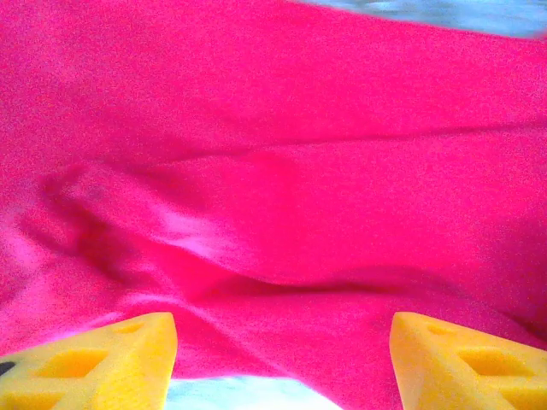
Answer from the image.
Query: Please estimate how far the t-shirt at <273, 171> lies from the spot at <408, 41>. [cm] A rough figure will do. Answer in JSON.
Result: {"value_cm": 13}
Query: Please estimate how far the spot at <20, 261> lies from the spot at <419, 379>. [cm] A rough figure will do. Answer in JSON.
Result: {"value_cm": 23}
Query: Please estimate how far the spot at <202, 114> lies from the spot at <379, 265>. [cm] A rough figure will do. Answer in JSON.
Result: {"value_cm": 15}
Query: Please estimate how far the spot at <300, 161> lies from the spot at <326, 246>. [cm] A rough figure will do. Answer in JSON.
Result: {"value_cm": 6}
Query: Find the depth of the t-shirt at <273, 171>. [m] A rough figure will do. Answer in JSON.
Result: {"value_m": 0.22}
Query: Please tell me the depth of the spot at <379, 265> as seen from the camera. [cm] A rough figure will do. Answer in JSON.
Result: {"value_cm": 21}
